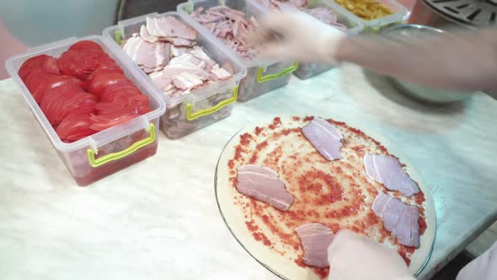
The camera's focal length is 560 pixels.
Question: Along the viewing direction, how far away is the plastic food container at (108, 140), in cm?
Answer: 89.9 cm

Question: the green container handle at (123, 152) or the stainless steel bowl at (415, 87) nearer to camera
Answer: The green container handle

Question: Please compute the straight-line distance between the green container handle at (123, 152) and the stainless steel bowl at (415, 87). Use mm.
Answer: 653 mm

